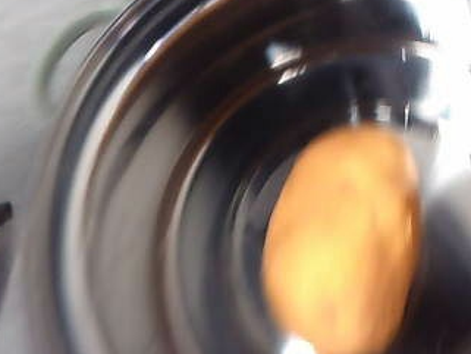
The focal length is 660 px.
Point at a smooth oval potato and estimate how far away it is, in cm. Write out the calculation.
Position in the image: (342, 244)
Edge pixels: (268, 229), (419, 259)
Size in the image = sqrt((419 - 268)^2 + (259 - 229)^2) = 154 px
True size: about 6.0 cm
Distance from the camera = focal length * true size / size in the image = 660 * 6.0 / 154 = 25.7 cm
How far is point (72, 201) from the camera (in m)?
0.261
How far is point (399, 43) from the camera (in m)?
0.291
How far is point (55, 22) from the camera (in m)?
0.479
